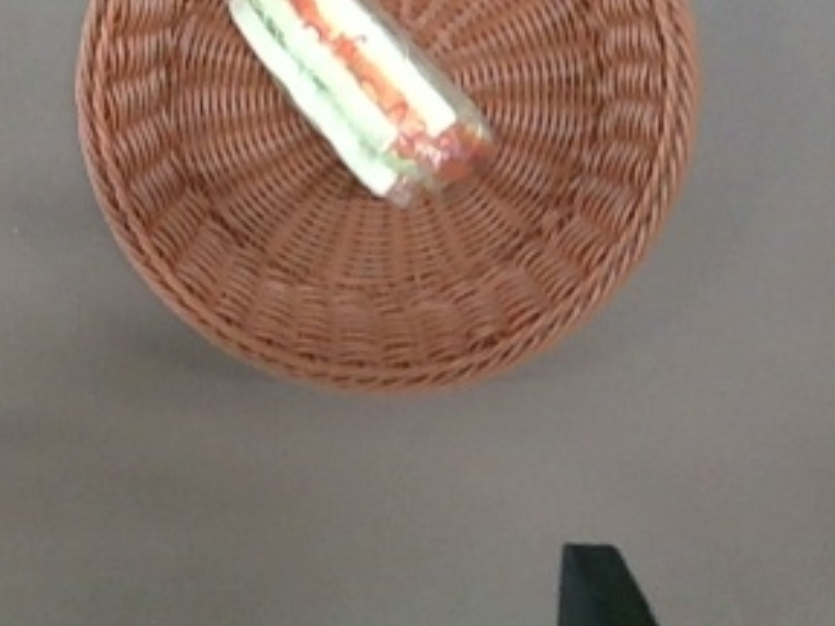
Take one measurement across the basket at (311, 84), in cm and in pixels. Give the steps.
Physical size: about 28.9 cm
Opposite edges: (79, 84), (694, 84)
Size in the image = 694 - 79 = 615 px
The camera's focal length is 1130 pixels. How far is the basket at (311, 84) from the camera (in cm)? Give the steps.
Distance from the camera = focal length * physical size / size in the image = 1130 * 28.9 / 615 = 53.1 cm
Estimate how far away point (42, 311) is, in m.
0.616
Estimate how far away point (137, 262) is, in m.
0.555
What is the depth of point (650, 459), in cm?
62.8
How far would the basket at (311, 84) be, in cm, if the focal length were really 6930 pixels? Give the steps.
Distance from the camera = focal length * physical size / size in the image = 6930 * 28.9 / 615 = 325.7 cm
